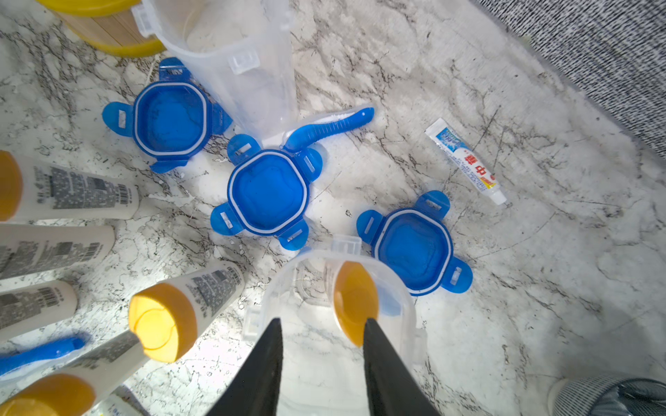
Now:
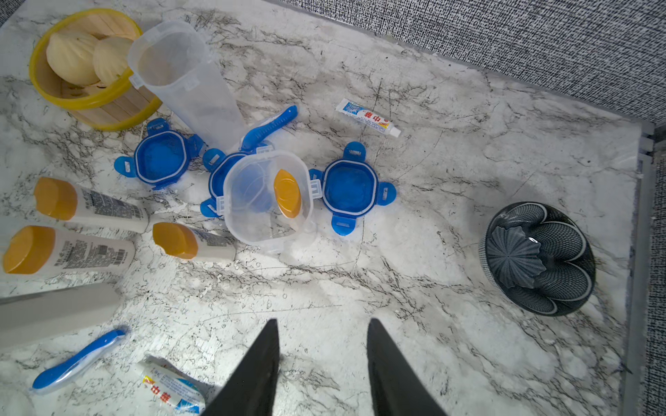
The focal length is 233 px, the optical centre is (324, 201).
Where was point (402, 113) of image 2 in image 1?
[510, 168]
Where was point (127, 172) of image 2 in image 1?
[120, 127]
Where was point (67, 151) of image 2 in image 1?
[42, 63]
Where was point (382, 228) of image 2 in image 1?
[436, 318]
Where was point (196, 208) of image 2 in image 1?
[204, 209]
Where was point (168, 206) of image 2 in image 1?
[168, 193]
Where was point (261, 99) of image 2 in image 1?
[327, 78]
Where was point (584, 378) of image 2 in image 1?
out of view
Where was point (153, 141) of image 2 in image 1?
[164, 90]
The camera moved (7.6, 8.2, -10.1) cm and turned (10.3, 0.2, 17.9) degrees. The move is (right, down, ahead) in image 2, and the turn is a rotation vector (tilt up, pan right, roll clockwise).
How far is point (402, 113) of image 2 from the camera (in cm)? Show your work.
In image 1: (510, 168)
Lens distortion: small
Without the rotation = (510, 168) rotated by (-10.3, -0.2, -17.9) degrees = (491, 156)
Parallax in x = 491 − 402 = 89 px
Pixels from centre = 491 − 324 = 167 px
Depth = (focal length × move right − pixels from centre × move ahead) / parallax = (233 × 7.6 − 167 × (-10.1)) / 89 = (1770.8 − (-1686.7)) / 89 = 3457.5 / 89 = 38.8 cm
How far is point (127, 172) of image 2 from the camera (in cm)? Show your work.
In image 1: (120, 127)
Lens distortion: small
Without the rotation = (120, 127) rotated by (-10.3, -0.2, -17.9) degrees = (115, 235)
Parallax in y = 235 − 172 = 63 px
Pixels from centre = 235 − 201 = 34 px
Depth = (focal length × move down − pixels from centre × move ahead) / parallax = (233 × 8.2 − 34 × (-10.1)) / 63 = (1910.6 − (-343.4)) / 63 = 2254 / 63 = 35.8 cm
